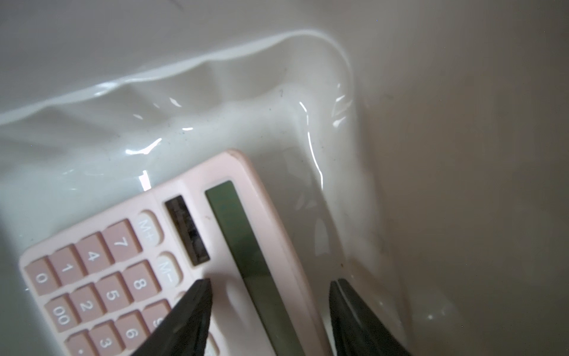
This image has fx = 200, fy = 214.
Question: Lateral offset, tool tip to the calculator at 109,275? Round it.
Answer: Left 9 cm

